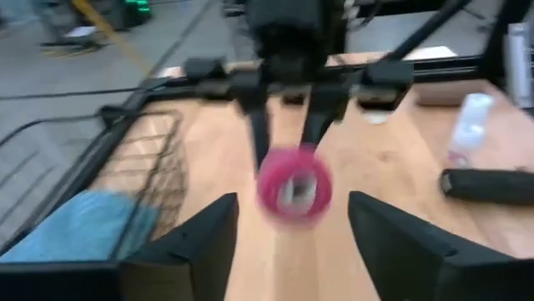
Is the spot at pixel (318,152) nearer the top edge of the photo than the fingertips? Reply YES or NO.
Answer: YES
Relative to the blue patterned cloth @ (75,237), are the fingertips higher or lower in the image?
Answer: higher
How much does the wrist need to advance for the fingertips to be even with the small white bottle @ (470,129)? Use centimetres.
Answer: 25.1 cm
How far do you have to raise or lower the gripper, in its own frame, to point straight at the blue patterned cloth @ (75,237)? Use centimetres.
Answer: down: 12.3 cm
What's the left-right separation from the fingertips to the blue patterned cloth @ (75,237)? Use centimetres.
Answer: left: 21.4 cm
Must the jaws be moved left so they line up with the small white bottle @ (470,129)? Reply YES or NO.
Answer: NO
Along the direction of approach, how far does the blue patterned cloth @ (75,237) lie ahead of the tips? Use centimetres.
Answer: 13.6 cm
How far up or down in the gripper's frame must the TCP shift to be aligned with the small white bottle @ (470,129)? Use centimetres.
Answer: down: 3.6 cm
